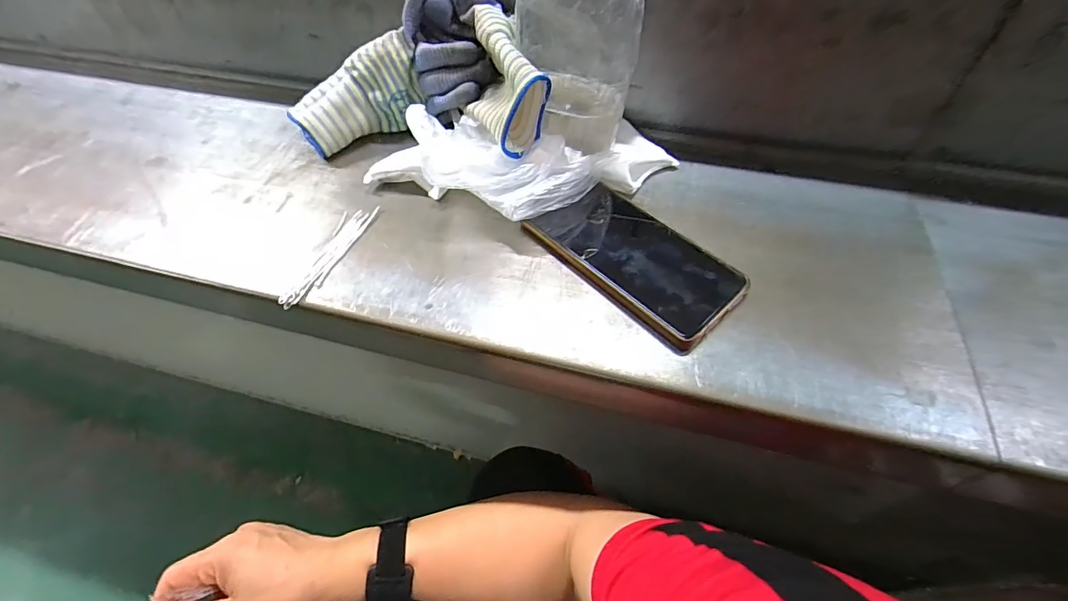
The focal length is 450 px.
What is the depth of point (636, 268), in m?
0.33
